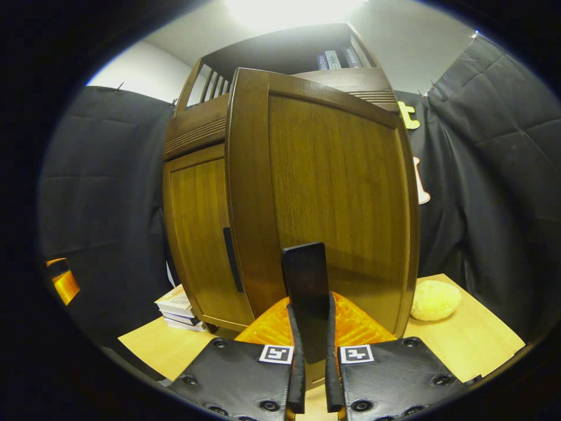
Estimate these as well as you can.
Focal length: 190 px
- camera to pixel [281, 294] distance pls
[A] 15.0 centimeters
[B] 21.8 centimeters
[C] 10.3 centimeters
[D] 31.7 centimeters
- A
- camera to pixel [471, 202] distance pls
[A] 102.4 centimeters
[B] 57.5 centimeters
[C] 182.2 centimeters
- B
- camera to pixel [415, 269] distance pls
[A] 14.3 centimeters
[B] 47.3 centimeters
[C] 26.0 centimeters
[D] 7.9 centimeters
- C
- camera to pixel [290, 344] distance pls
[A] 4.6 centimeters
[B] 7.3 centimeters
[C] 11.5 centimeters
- B
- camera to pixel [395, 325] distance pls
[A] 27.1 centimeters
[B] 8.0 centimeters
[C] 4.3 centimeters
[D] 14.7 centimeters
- A
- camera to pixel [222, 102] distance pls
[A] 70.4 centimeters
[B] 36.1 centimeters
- B
